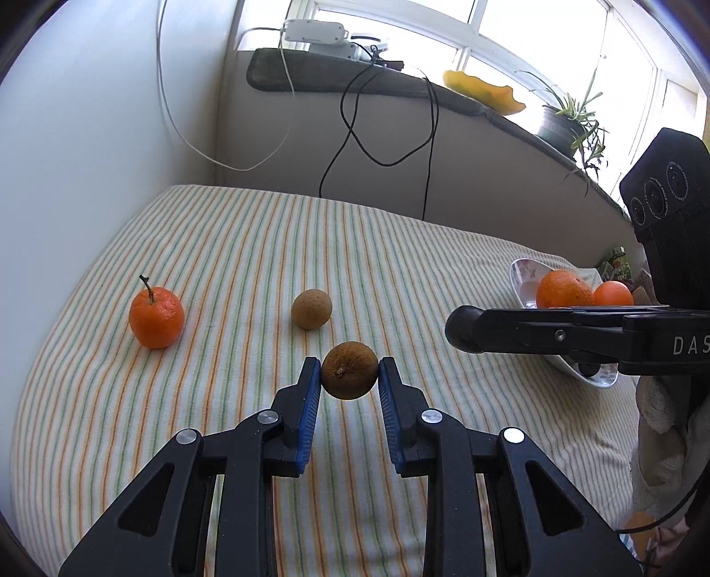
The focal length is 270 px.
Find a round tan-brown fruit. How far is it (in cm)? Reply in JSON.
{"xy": [311, 309], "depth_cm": 16.9}
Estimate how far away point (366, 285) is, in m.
0.221
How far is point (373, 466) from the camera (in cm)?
12.0
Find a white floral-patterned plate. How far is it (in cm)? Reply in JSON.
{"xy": [524, 275], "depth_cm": 25.9}
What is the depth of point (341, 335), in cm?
18.0
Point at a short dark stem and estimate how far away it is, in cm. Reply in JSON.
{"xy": [151, 292], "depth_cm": 12.5}
